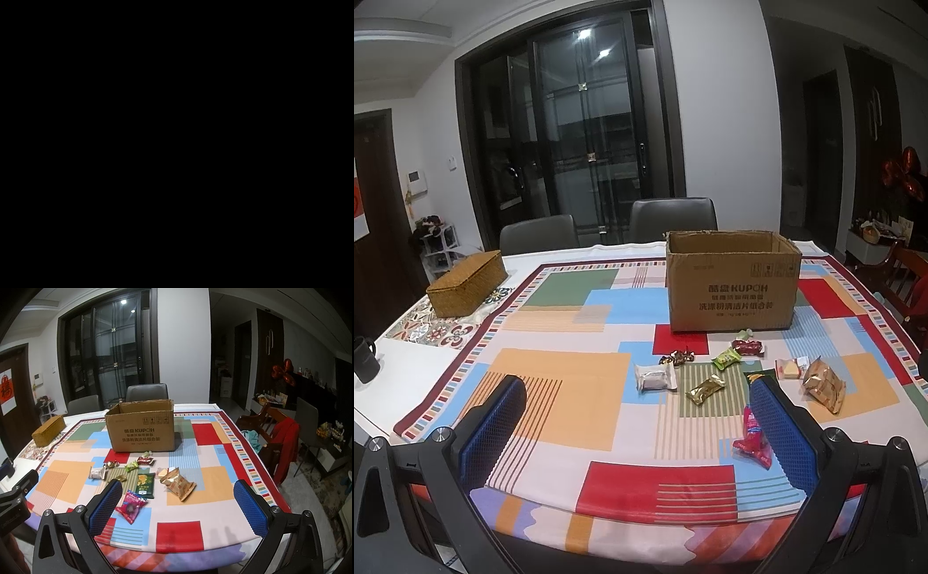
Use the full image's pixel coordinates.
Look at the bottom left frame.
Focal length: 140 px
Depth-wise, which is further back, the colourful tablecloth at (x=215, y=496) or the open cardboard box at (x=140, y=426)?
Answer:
the open cardboard box
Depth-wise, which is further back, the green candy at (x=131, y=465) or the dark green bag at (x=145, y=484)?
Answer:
the green candy
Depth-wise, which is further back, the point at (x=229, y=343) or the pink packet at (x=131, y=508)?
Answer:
the point at (x=229, y=343)
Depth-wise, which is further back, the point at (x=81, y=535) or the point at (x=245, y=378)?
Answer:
the point at (x=245, y=378)
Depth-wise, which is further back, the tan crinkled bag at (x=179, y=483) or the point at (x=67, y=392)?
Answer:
the point at (x=67, y=392)
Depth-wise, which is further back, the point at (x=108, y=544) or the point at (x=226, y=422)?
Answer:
the point at (x=226, y=422)
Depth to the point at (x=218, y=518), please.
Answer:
26.7 centimetres
